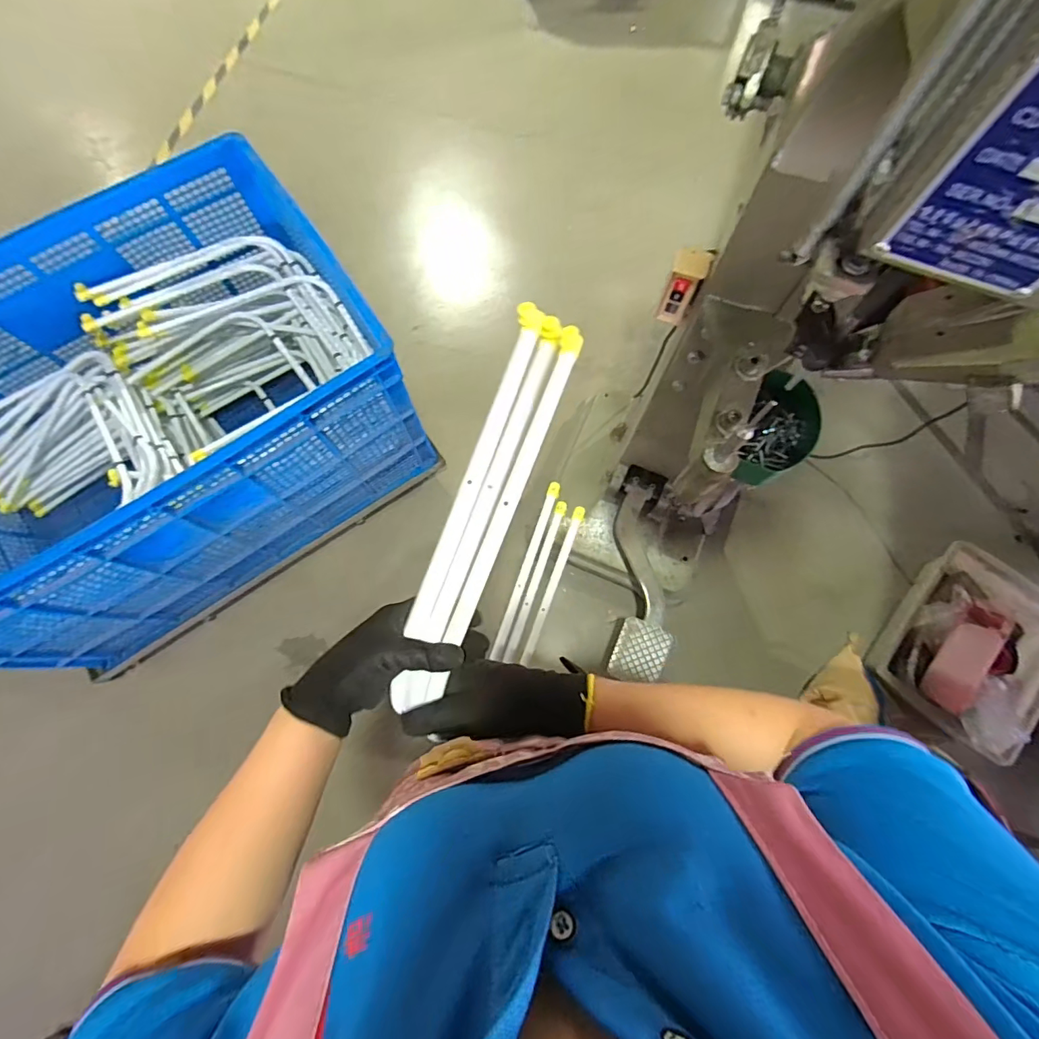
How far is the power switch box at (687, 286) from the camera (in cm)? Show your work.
Edge pixels: (699, 249), (666, 324)
Actual size ≈ 12.2 cm
Size in pixels = √((699 − 666)² + (324 − 249)²) = 82 px
Focal length ≈ 500 px
Depth = focal length × actual size / size in pixels = 500 × 12.2 / 82 = 74.4 cm
